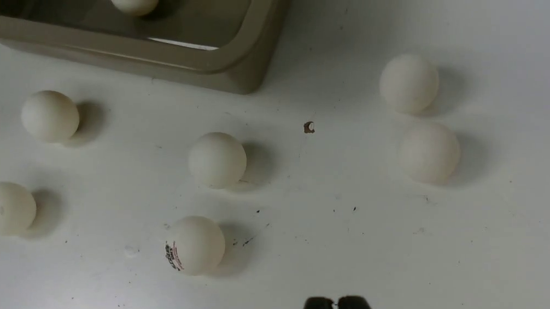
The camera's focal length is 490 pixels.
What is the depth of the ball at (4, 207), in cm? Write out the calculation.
Real size: about 3.9 cm
Edges: (4, 182), (4, 235)
Size in pixels = 235 - 182 = 53 px
Depth = focal length * real size / size in pixels = 490 * 3.9 / 53 = 36.1 cm
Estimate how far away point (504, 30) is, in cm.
37.5
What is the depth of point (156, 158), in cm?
38.7
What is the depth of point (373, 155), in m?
0.361
